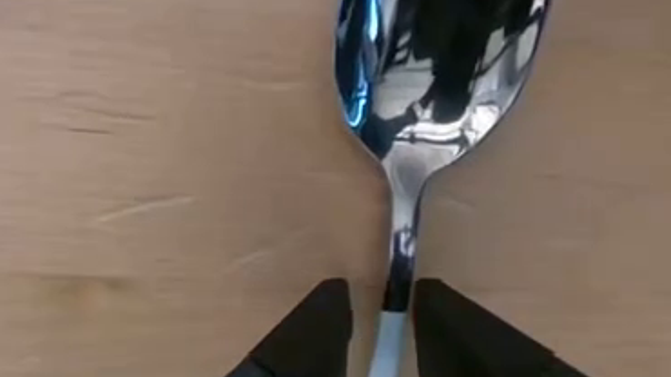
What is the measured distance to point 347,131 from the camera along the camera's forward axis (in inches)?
3.93

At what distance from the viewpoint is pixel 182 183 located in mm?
98

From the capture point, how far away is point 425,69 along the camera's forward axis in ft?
0.311

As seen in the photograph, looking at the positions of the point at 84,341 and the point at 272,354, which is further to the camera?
the point at 84,341

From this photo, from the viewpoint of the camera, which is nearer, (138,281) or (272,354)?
(272,354)

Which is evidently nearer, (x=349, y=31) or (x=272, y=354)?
(x=272, y=354)

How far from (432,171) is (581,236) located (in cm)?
3.2

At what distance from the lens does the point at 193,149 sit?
0.097m

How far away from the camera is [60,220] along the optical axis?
3.79 inches

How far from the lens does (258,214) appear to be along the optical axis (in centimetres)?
9.9

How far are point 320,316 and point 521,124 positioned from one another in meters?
0.049

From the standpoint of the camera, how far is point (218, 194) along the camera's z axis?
98 millimetres

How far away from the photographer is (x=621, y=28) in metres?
0.102

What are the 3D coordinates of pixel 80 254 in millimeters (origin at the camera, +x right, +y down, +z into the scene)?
(-43, 11, 97)

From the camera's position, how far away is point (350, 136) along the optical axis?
3.93 inches

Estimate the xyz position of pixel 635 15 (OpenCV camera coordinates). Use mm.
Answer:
(52, -30, 102)

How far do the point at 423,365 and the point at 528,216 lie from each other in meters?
0.033

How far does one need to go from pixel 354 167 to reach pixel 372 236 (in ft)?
0.041

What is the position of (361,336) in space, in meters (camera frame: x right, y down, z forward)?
(0.005, 0.026, 0.103)
